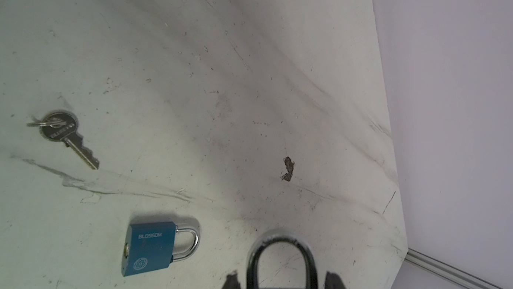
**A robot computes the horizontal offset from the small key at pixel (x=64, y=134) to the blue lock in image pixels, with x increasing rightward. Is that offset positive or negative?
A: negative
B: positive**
B

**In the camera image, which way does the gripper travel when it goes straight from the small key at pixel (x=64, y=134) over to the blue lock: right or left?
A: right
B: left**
A

